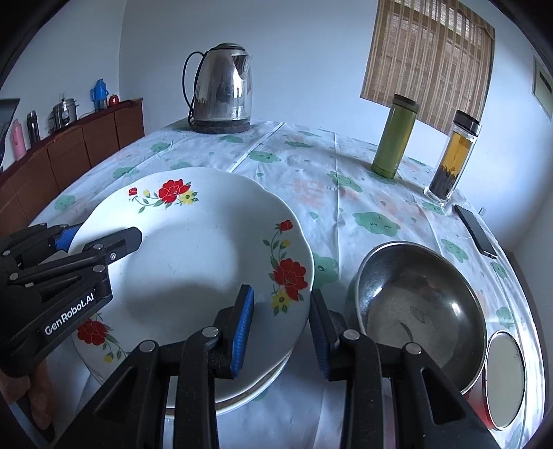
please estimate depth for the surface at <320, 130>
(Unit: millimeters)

590 mm.

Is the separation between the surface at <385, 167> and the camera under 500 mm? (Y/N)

Y.

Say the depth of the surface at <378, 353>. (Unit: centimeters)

6.6 cm.

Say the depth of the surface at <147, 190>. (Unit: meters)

0.153 m.

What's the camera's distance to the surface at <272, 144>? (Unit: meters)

0.426 m.

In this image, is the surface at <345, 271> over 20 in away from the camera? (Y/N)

N.

